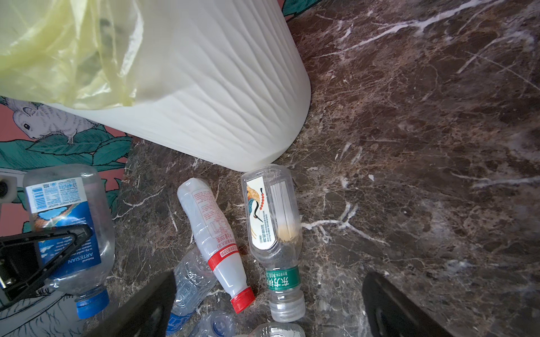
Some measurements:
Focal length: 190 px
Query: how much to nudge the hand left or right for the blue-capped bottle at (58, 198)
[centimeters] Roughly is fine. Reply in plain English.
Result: The left-right offset of the blue-capped bottle at (58, 198) with respect to the end effector is 24 centimeters left.
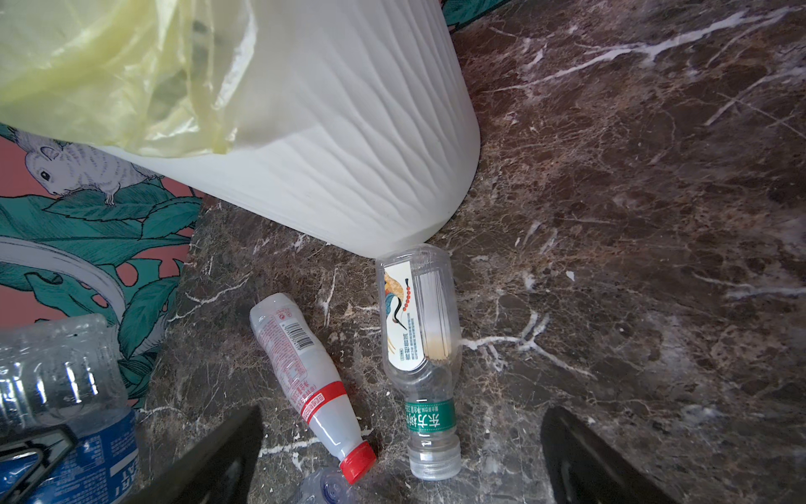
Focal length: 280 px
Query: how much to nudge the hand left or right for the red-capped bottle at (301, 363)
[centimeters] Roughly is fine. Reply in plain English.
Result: The left-right offset of the red-capped bottle at (301, 363) with respect to the end effector is 10 centimeters left.
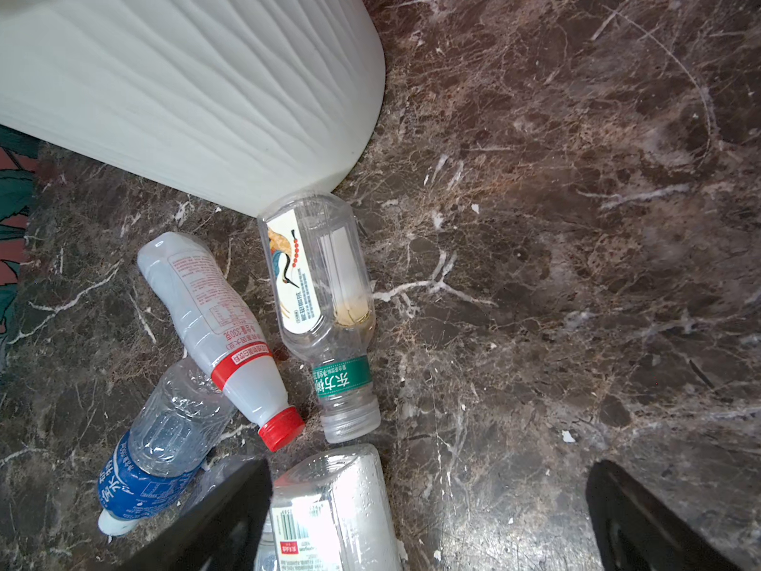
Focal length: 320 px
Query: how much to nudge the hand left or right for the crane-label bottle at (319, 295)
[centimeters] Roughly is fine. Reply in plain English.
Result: The left-right offset of the crane-label bottle at (319, 295) with respect to the end effector is 7 centimeters left.
